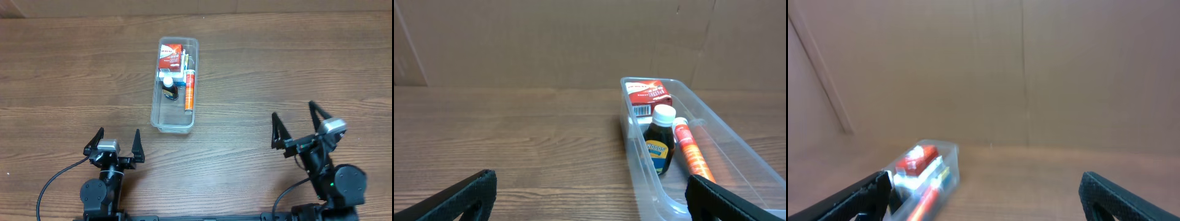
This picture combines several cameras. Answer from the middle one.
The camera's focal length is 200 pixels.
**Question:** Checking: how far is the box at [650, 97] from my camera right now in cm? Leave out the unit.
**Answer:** 34.6

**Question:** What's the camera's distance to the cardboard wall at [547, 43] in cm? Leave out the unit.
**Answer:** 54.1

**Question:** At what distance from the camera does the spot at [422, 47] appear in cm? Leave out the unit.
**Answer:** 52.4

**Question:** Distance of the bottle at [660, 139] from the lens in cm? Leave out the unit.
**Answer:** 28.6

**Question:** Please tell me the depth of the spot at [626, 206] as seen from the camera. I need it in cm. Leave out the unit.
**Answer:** 27.1

